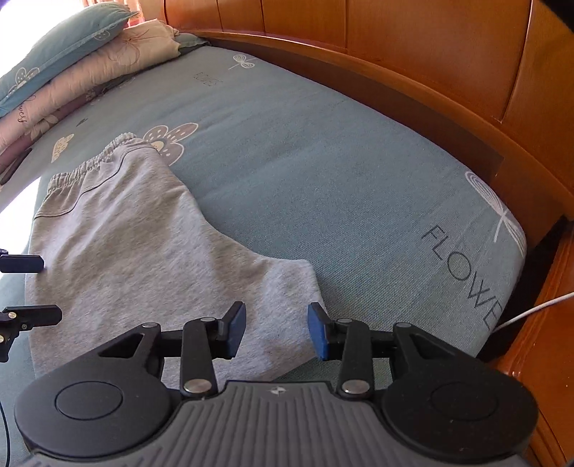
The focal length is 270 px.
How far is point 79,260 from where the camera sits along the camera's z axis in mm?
195

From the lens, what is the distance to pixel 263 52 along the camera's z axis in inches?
19.52

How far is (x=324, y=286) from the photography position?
0.189 m

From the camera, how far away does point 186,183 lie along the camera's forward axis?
275 millimetres

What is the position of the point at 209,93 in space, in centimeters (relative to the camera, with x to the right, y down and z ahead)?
(-12.8, -28.2, 42.0)

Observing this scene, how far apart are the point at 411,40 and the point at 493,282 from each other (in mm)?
286

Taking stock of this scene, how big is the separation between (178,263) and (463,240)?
0.236m

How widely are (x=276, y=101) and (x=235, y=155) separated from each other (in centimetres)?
14.1

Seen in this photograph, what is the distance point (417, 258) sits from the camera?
19.0cm

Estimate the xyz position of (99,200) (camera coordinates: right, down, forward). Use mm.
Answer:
(-190, -49, 233)

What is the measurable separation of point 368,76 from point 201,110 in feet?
0.865

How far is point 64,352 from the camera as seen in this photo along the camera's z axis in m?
0.153

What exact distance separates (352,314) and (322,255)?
52 mm

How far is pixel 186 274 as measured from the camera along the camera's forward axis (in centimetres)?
18.6

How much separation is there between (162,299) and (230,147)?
20.1 centimetres

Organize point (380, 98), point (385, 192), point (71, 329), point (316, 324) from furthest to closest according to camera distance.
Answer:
point (380, 98) → point (385, 192) → point (71, 329) → point (316, 324)

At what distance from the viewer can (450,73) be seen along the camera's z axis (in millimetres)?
206

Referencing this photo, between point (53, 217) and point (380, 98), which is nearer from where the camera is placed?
point (53, 217)

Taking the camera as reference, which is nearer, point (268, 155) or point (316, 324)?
point (316, 324)

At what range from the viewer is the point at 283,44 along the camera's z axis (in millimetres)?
407

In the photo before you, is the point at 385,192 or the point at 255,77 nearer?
the point at 385,192

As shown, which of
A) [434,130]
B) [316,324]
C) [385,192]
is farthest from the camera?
[434,130]

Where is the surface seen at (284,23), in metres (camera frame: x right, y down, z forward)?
(0.010, -0.439, 0.389)
